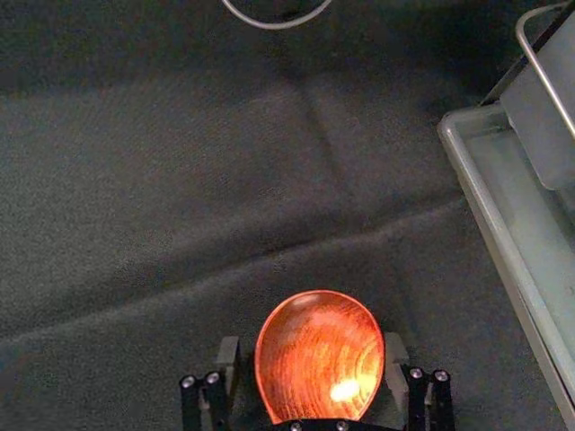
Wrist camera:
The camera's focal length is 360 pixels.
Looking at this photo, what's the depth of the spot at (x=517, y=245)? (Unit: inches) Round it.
Approx. 8 inches

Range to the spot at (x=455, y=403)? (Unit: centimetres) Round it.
Approx. 18 centimetres

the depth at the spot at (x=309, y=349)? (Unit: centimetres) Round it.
Approx. 16 centimetres

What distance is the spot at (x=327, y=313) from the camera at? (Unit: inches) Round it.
Approx. 6 inches

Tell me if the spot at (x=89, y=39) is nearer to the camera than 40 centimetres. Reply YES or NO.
YES

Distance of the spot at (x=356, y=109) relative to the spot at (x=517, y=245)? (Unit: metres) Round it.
Approx. 0.13 metres

